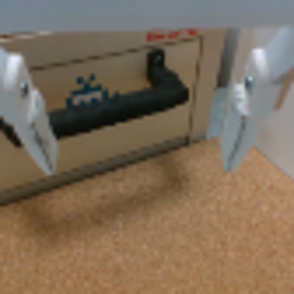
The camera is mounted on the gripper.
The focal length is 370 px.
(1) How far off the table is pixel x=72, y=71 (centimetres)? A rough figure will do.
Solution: 17cm
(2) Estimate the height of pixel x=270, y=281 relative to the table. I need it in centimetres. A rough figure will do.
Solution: 0cm
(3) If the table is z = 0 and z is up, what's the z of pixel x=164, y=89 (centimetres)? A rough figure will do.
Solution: 15cm
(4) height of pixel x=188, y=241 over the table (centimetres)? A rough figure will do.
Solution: 0cm
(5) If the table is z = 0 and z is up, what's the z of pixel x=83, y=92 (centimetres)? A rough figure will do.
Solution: 14cm
